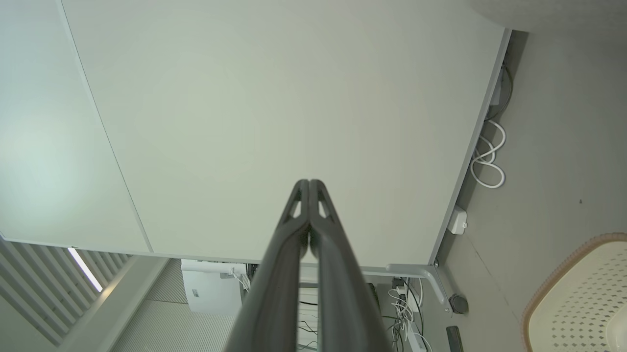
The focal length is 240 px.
**between pixel x=364, y=193 and pixel x=179, y=87 which is further from camera**
pixel x=364, y=193

**What's the distance from my viewpoint to pixel x=449, y=165, in cm?**
75.9

**How far from pixel x=422, y=199 is pixel x=137, y=96, in cm?**
95.5

**Which has the larger distance to the camera, pixel x=422, y=199 or pixel x=556, y=41?**
pixel x=422, y=199

**So how far away from us is pixel x=96, y=139 in this picture, in cm?**
77.3

